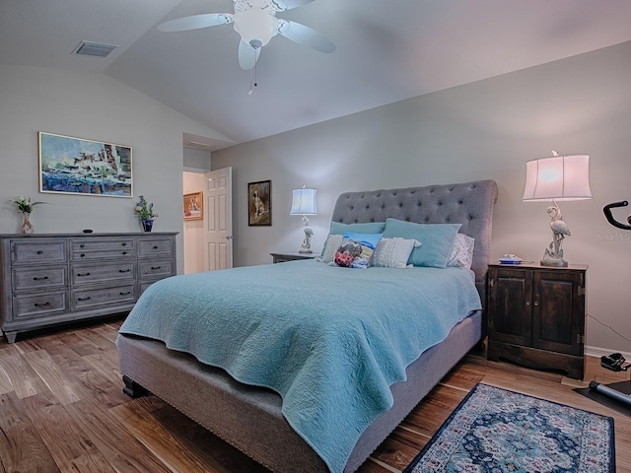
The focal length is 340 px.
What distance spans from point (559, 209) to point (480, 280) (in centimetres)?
85

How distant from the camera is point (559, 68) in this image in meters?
2.82

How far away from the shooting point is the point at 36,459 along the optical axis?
1537 mm

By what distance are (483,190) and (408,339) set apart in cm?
198

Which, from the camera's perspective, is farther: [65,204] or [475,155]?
[65,204]

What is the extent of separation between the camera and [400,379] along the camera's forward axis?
1.39 meters

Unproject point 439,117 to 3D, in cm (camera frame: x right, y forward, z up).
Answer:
(126, 346, 121)

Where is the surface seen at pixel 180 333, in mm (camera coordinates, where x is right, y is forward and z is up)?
(-682, 1717, -492)

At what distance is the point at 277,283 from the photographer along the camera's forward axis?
192cm

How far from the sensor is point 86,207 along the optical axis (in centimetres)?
412

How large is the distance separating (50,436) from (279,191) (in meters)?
3.81

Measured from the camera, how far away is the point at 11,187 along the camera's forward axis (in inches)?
140

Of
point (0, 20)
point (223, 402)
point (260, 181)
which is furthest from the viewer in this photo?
point (260, 181)

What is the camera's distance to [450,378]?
7.73 ft

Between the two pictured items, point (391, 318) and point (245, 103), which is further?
point (245, 103)

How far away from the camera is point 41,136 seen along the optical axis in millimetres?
3742

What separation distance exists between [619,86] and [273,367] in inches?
128

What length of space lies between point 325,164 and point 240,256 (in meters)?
2.28

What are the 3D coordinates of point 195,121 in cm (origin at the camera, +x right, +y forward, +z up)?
(-181, 512, 174)

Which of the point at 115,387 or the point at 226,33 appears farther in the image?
the point at 226,33

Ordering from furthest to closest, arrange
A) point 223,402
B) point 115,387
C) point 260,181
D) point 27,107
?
point 260,181
point 27,107
point 115,387
point 223,402

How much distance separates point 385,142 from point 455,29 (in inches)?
54.1

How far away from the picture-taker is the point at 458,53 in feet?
9.53
